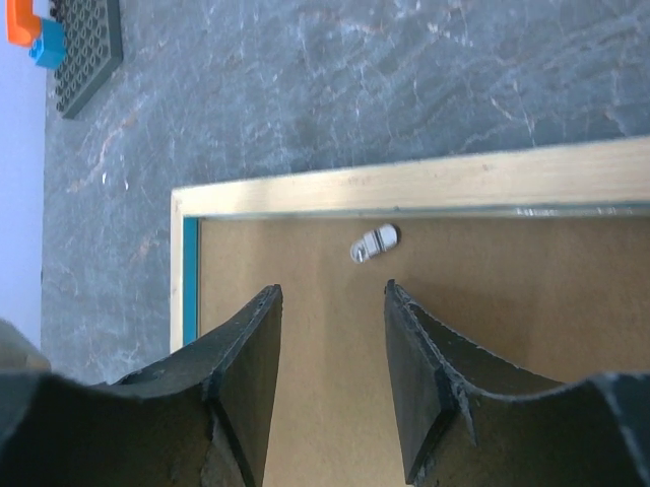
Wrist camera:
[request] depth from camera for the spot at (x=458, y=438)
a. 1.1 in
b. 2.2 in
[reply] b
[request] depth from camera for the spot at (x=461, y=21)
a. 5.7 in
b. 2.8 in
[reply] a
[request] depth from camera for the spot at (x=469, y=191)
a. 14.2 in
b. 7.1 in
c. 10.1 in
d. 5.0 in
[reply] d
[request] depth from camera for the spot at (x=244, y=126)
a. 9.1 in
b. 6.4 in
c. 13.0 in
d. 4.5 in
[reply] a
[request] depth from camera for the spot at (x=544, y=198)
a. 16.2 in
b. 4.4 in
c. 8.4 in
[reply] b
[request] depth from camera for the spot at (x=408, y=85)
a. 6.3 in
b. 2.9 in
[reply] a
